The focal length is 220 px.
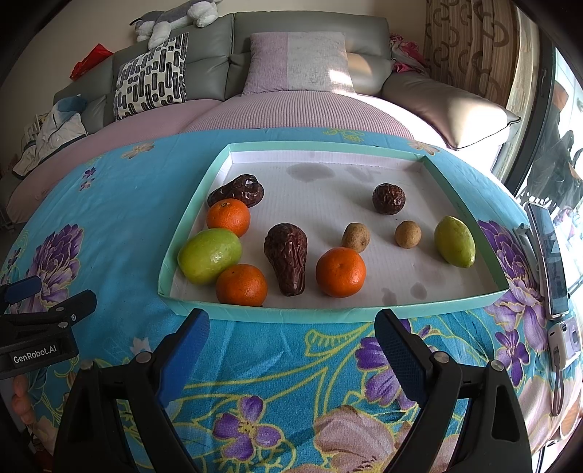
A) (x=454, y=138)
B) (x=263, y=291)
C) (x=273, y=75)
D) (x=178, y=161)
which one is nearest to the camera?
(x=263, y=291)

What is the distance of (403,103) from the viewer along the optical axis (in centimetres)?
62.8

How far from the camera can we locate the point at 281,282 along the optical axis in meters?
0.16

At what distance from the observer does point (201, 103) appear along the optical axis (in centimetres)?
72.6

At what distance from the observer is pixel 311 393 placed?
11.8 cm

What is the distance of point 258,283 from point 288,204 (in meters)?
0.12

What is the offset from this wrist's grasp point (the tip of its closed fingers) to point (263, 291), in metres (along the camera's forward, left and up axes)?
(0.016, 0.019, 0.009)

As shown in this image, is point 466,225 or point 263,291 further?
point 466,225

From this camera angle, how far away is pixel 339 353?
13.6 cm

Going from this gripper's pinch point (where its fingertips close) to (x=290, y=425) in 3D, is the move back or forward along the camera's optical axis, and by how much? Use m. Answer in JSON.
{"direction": "back", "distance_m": 0.025}

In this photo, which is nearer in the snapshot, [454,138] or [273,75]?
[454,138]

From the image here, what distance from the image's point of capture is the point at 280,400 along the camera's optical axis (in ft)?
0.38

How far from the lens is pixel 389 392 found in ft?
0.38

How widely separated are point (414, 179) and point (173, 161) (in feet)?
1.25

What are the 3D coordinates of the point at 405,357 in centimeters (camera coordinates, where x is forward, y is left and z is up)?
(7.3, -4.6, -4.3)

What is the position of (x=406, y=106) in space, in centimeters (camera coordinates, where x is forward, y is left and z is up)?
(61.2, -42.4, 53.0)

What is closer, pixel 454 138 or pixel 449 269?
pixel 449 269

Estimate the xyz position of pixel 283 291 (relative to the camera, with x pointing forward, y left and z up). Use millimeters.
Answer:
(157, 5, -30)

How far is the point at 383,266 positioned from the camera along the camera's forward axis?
7.12 inches

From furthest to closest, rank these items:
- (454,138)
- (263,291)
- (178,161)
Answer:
(454,138)
(178,161)
(263,291)

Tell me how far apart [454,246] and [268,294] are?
16.7cm

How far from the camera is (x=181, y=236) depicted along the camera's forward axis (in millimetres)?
175

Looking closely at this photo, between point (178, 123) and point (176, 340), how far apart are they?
2.351ft

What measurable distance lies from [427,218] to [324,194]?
12.4cm

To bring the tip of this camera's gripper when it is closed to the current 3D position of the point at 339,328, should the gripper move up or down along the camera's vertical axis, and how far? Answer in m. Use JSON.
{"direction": "down", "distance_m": 0.019}

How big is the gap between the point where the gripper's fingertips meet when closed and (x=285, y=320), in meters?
0.02

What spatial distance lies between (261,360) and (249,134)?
0.38m
